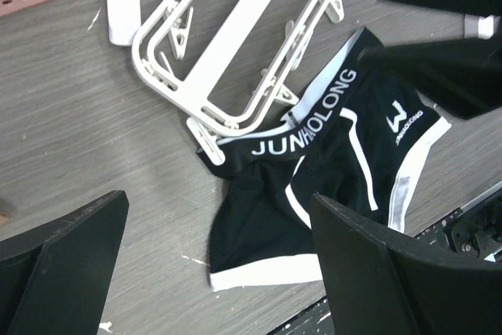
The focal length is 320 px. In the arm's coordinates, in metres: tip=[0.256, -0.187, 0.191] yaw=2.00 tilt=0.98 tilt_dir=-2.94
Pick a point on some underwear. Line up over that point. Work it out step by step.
Underwear: at (344, 151)
Spot straight below the gripper: (162, 192)
Gap right in the picture ≈ 0.212 m
Gap up in the picture ≈ 0.046 m
Picture right, in the arm's axes = (cos(yaw), sin(yaw)) = (cos(2.00), sin(2.00)) = (-0.416, 0.909)
Picture up, in the arm's axes = (-sin(yaw), cos(yaw)) = (-0.909, -0.416)
Move = gap right * picture right + gap up * picture up = 0.212 * (-0.416, 0.909) + 0.046 * (-0.909, -0.416) = (-0.130, 0.174) m
New position = tip + move = (0.256, -0.187) + (-0.130, 0.174) = (0.126, -0.013) m
Length of the move = sqrt((-0.130)^2 + 0.174^2) = 0.217 m
Lined up before the move (within 0.02 m)? 0.217 >= 0.02, so no
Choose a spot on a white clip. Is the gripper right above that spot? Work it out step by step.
White clip: at (179, 29)
Spot straight below the gripper: (162, 192)
Gap right in the picture ≈ 0.012 m
Gap up in the picture ≈ 0.160 m
Picture right, in the arm's axes = (cos(yaw), sin(yaw)) = (cos(2.00), sin(2.00)) = (-0.416, 0.909)
Picture up, in the arm's axes = (-sin(yaw), cos(yaw)) = (-0.909, -0.416)
Move = gap right * picture right + gap up * picture up = 0.012 * (-0.416, 0.909) + 0.160 * (-0.909, -0.416) = (-0.150, -0.056) m
New position = tip + move = (0.256, -0.187) + (-0.150, -0.056) = (0.106, -0.243) m
Length of the move = sqrt((-0.150)^2 + (-0.056)^2) = 0.160 m
Lined up (within 0.02 m)? 0.160 >= 0.02, so no
